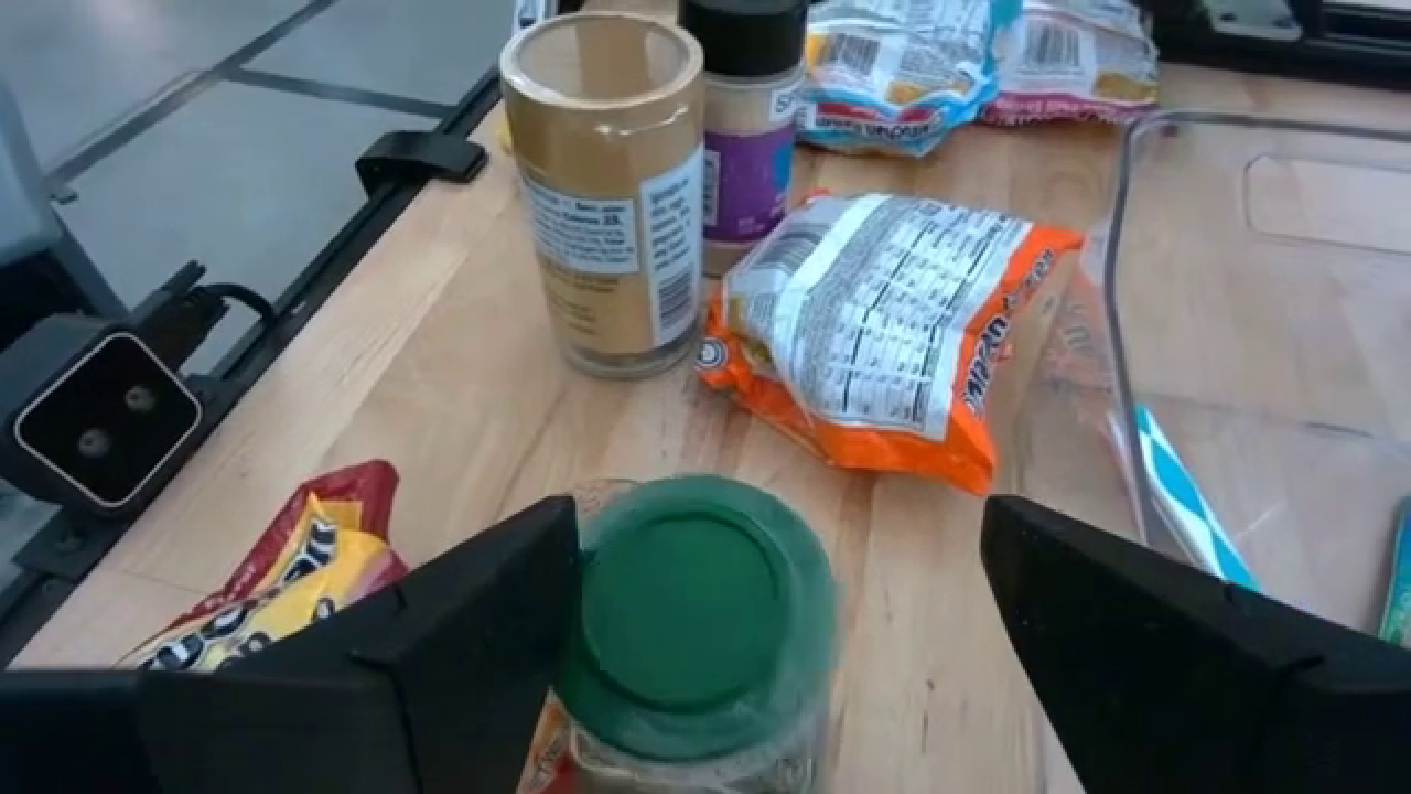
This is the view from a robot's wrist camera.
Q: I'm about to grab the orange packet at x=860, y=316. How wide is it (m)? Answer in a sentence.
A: The estimated width of the orange packet at x=860, y=316 is 0.100 m.
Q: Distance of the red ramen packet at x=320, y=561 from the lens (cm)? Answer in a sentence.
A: The distance between the lens and the red ramen packet at x=320, y=561 is 17.9 cm.
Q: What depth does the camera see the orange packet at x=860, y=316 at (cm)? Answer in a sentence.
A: Relative to the camera, the orange packet at x=860, y=316 sits at a depth of 23.5 cm.
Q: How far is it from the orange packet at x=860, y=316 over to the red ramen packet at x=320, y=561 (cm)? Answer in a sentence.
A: Between the orange packet at x=860, y=316 and the red ramen packet at x=320, y=561, the distance is 17.2 cm.
